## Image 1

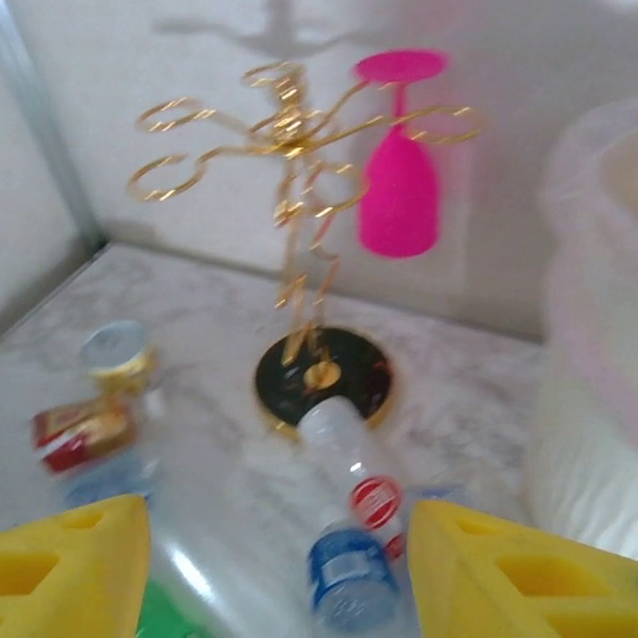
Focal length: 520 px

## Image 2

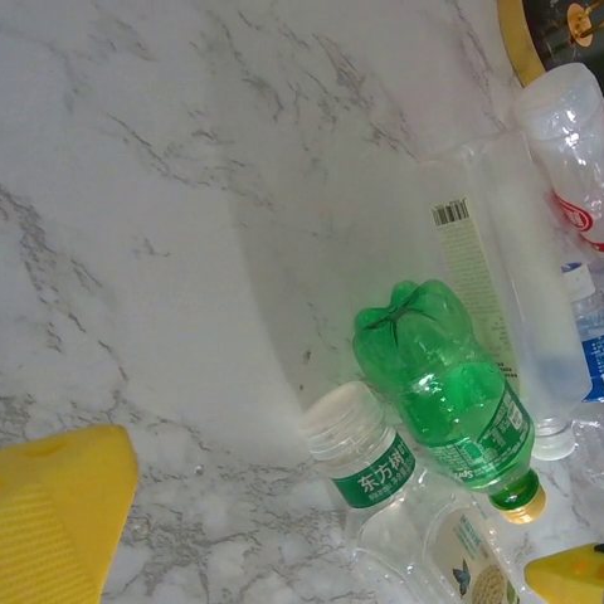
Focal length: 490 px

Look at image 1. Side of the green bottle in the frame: left.
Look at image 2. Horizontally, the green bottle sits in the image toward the right.
